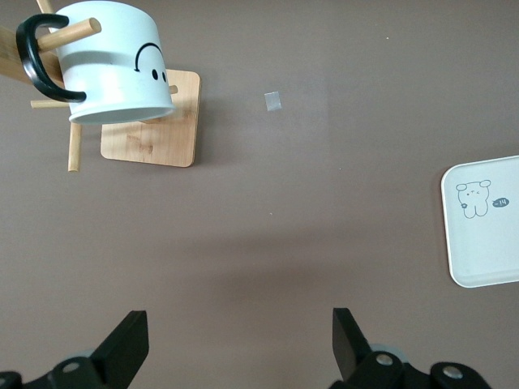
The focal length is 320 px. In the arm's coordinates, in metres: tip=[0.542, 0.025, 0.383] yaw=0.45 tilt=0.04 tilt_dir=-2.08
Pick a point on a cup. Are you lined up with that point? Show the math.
Cup: pixel (114, 64)
Spot straight below the gripper: (264, 208)
Offset right in the image ≈ -0.110 m
Offset up in the image ≈ 0.162 m
Image right, in the arm's axes = (cos(yaw), sin(yaw)) = (cos(0.45), sin(0.45)) = (0.900, 0.435)
Image up, in the arm's axes = (-sin(yaw), cos(yaw)) = (-0.435, 0.900)
Move = offset right · image right + offset up · image up = -0.110 · (0.900, 0.435) + 0.162 · (-0.435, 0.900) = (-0.169, 0.098) m
Goal = tip + move = (0.542, 0.025) + (-0.169, 0.098) = (0.373, 0.123) m
Length of the move = √((-0.169)² + 0.098²) = 0.195 m
Lined up (within 0.02 m)? 0.195 ≥ 0.02, so no
